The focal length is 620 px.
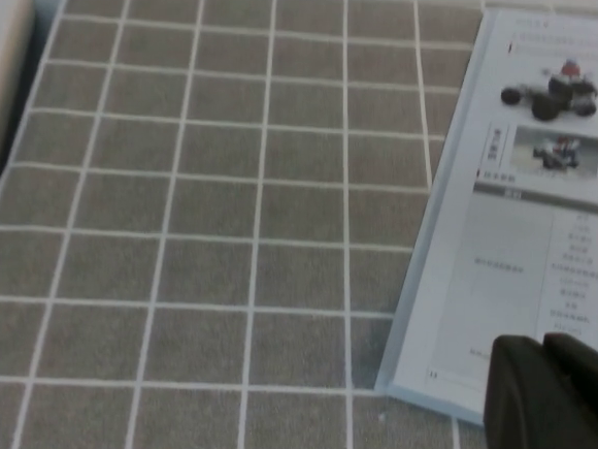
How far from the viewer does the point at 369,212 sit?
357 millimetres

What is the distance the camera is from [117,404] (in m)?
0.29

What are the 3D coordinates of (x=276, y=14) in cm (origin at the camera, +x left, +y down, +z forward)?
(1.6, -14.7, 44.1)

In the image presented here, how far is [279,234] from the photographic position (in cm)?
34.4

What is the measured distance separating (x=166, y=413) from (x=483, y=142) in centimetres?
24.0

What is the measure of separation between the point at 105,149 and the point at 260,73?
0.366ft

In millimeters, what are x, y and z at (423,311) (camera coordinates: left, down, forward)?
(-63, 44, 317)

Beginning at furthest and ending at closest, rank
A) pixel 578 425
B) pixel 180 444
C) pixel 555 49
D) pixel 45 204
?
pixel 555 49
pixel 45 204
pixel 180 444
pixel 578 425

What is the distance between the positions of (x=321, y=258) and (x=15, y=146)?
188mm

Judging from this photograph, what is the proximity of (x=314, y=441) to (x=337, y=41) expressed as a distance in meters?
0.27

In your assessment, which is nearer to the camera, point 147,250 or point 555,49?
point 147,250

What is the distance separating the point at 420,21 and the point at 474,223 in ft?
0.58

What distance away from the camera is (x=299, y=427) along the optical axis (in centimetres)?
29.0

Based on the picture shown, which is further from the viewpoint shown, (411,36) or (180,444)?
(411,36)

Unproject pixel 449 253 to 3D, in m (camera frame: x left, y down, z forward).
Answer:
(-0.081, 0.016, 0.338)

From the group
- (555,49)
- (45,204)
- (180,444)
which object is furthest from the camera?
(555,49)

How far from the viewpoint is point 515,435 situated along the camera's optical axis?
9.6cm

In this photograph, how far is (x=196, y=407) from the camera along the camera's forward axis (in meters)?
0.29

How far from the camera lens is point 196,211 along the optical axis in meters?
0.35

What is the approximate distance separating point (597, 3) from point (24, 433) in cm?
46.5

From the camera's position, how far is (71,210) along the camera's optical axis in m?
0.34

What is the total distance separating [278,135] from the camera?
0.38 meters

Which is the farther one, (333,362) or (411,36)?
(411,36)
